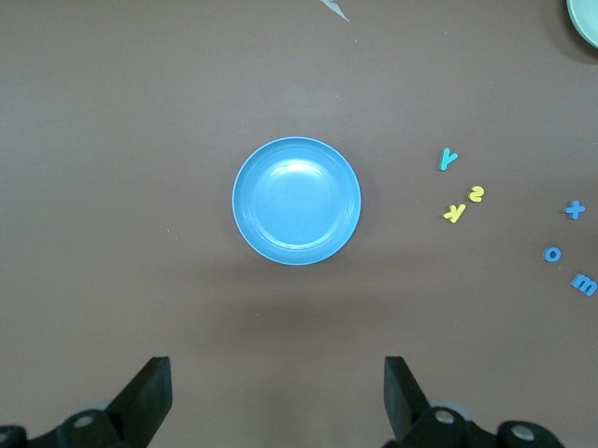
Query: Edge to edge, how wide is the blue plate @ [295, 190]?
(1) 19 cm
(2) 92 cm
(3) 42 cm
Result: (1) 19 cm
